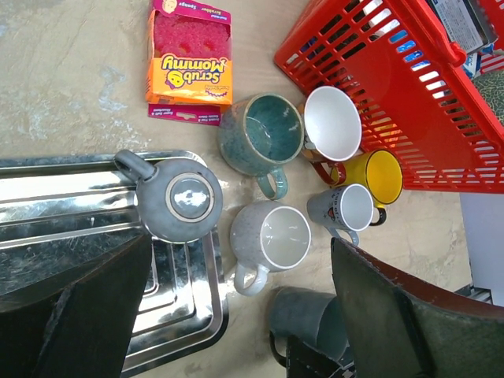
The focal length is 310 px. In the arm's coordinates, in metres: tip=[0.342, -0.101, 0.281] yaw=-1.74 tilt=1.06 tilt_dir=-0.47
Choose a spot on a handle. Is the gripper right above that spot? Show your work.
Handle: at (131, 165)
Going straight down, the gripper lands at: (146, 237)
Error right in the picture: about -0.030 m
Error up in the picture: about 0.074 m
Picture right, in the arm's axes = (cos(yaw), sin(yaw)) = (cos(-1.74), sin(-1.74)) = (-0.168, -0.986)
Picture up, in the arm's axes = (-sin(yaw), cos(yaw)) = (0.986, -0.168)
Move = error right * picture right + error up * picture up = -0.030 * (-0.168, -0.986) + 0.074 * (0.986, -0.168) = (0.078, 0.017) m
Goal = tip + move = (0.342, -0.101) + (0.078, 0.017) = (0.420, -0.084) m
Distance to move = sqrt(0.078^2 + 0.017^2) = 0.080 m
Lined up (within 0.02 m)? 0.080 >= 0.02, so no
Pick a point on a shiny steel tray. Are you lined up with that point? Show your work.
Shiny steel tray: at (67, 208)
Going straight down, the gripper lands at: (146, 237)
Error right in the picture: about -0.089 m
Error up in the picture: about 0.033 m
Picture right, in the arm's axes = (cos(yaw), sin(yaw)) = (cos(-1.74), sin(-1.74)) = (-0.168, -0.986)
Picture up, in the arm's axes = (-sin(yaw), cos(yaw)) = (0.986, -0.168)
Move = error right * picture right + error up * picture up = -0.089 * (-0.168, -0.986) + 0.033 * (0.986, -0.168) = (0.047, 0.082) m
Goal = tip + move = (0.342, -0.101) + (0.047, 0.082) = (0.389, -0.019) m
Distance to move = sqrt(0.047^2 + 0.082^2) = 0.095 m
Lined up (within 0.02 m)? 0.095 >= 0.02, so no
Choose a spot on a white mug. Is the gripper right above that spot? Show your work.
White mug: at (270, 231)
Going straight down, the gripper lands at: (146, 237)
Error right in the picture: about 0.156 m
Error up in the picture: about 0.007 m
Picture right, in the arm's axes = (cos(yaw), sin(yaw)) = (cos(-1.74), sin(-1.74)) = (-0.168, -0.986)
Picture up, in the arm's axes = (-sin(yaw), cos(yaw)) = (0.986, -0.168)
Move = error right * picture right + error up * picture up = 0.156 * (-0.168, -0.986) + 0.007 * (0.986, -0.168) = (-0.019, -0.155) m
Goal = tip + move = (0.342, -0.101) + (-0.019, -0.155) = (0.323, -0.256) m
Distance to move = sqrt((-0.019)^2 + (-0.155)^2) = 0.156 m
Lined up (within 0.02 m)? 0.156 >= 0.02, so no
